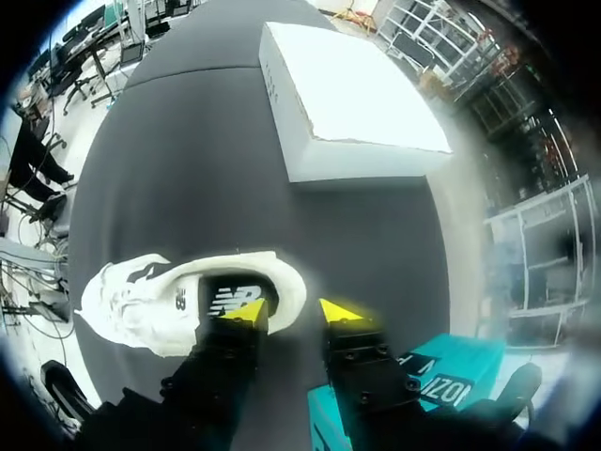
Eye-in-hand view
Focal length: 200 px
Question: Which of pixel (195, 357) and pixel (155, 141) is the camera farther from?
Answer: pixel (155, 141)

Question: Report the point-to-point distance between pixel (389, 264) and pixel (322, 76). Report lengths in inches.
Answer: 12

Question: Of pixel (322, 76) and pixel (389, 264), which is a longer way from the camera?
Answer: pixel (389, 264)

Question: Any idea how far pixel (433, 161) is from pixel (384, 273) in inches?
Answer: 9

Question: Quick one: depth of pixel (384, 273) in inches?
Answer: 11

